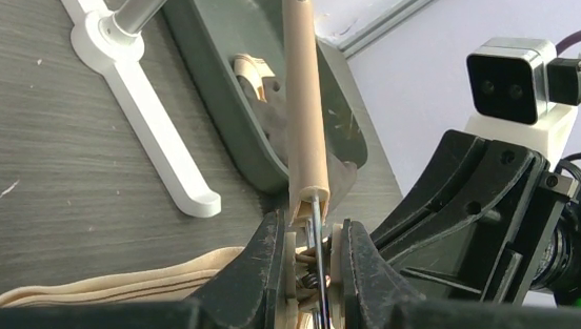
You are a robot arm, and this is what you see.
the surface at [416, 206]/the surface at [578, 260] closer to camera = the surface at [416, 206]
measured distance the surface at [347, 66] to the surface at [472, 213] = 80 cm
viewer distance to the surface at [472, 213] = 22 cm
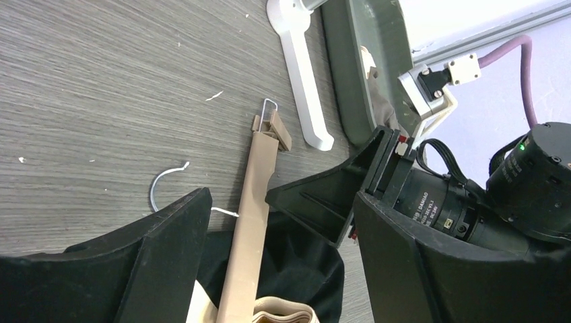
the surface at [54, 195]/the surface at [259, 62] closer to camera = the surface at [54, 195]
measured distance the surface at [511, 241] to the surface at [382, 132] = 12 cm
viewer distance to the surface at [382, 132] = 21 cm
